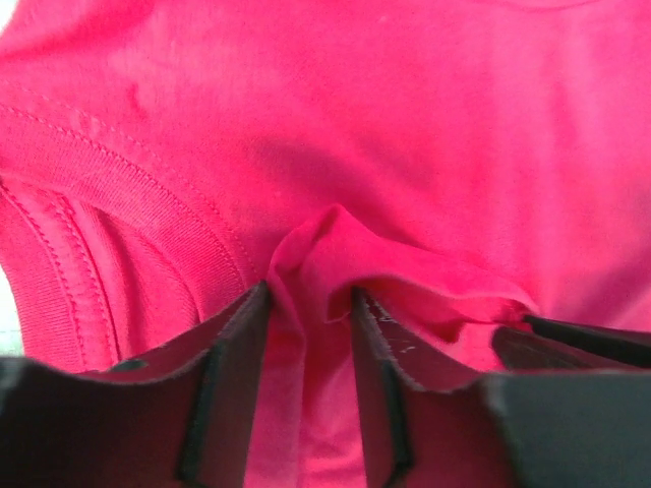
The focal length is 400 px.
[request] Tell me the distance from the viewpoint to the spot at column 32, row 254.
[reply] 12.9 centimetres
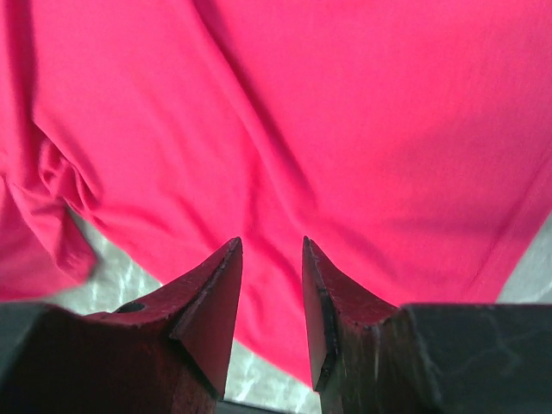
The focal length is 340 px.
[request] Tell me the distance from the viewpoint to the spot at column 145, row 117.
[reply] 24.9 centimetres
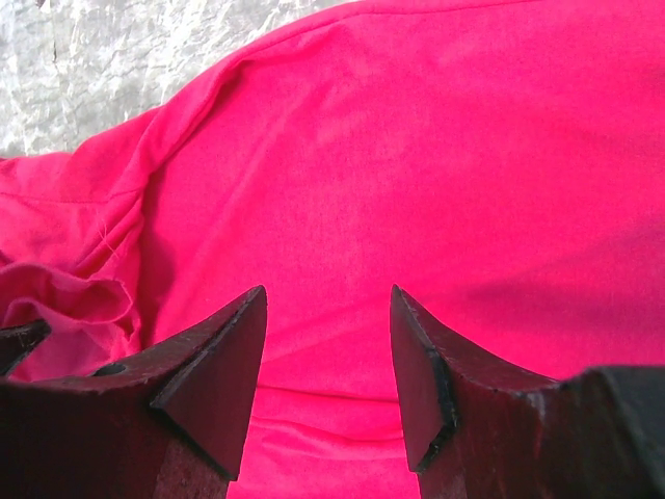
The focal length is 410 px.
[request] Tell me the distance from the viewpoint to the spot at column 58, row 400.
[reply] 4.4 centimetres
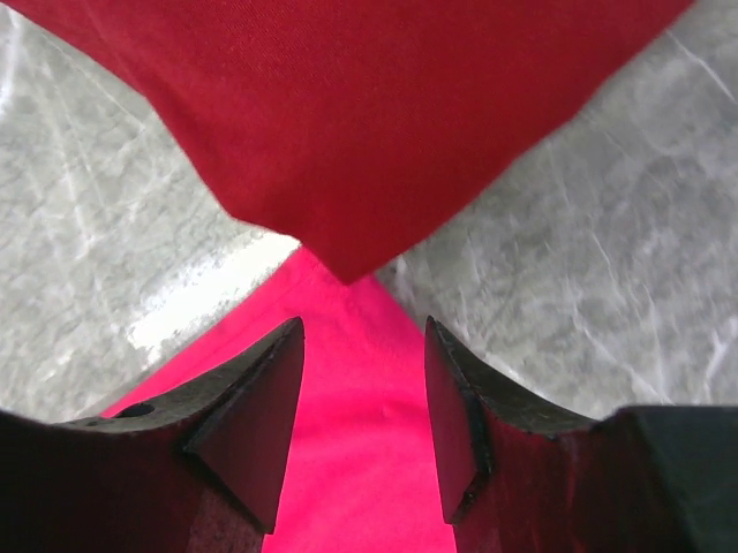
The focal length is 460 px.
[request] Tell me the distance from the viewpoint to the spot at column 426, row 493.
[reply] 20.5 centimetres
